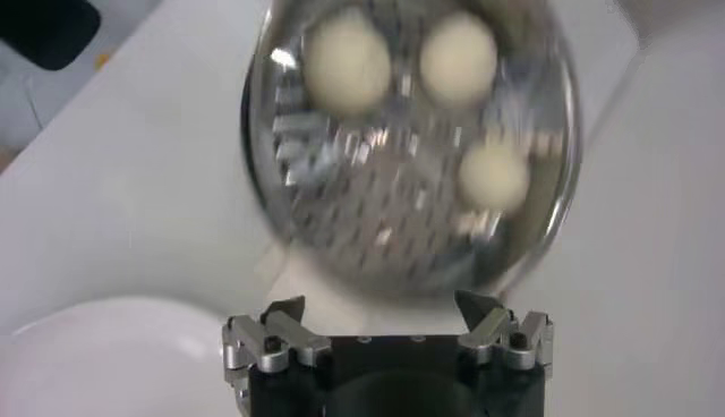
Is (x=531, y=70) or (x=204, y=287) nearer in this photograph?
(x=531, y=70)

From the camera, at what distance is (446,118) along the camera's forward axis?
37.2 cm

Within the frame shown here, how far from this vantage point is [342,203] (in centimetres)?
34.2

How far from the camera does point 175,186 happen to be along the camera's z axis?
41.5 cm

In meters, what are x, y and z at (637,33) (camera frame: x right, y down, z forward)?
(0.503, -0.337, 0.683)

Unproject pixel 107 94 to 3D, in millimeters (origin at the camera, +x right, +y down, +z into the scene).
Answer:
(-273, -128, 390)

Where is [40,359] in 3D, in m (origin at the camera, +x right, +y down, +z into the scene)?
(-0.322, 0.142, 0.365)

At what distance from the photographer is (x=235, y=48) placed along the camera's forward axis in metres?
0.44

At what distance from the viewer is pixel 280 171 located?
0.32 metres

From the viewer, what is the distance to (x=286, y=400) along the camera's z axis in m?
0.13

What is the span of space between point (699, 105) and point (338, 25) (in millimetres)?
570

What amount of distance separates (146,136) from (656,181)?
26.41 inches

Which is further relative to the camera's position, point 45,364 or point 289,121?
point 45,364

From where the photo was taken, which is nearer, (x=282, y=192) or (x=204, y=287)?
(x=282, y=192)

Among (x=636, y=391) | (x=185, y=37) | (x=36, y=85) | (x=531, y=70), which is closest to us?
(x=531, y=70)

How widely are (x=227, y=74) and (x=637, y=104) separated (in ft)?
2.17

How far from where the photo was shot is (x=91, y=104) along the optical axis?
1.265 ft

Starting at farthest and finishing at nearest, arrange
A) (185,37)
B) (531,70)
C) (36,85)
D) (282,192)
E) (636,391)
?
(36,85)
(636,391)
(185,37)
(531,70)
(282,192)

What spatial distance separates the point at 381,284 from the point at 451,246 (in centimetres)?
8.5

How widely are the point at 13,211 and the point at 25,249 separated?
0.04 metres

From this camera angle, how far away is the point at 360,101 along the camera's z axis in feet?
1.04

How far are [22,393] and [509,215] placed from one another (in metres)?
0.51

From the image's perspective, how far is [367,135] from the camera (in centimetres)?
34.7
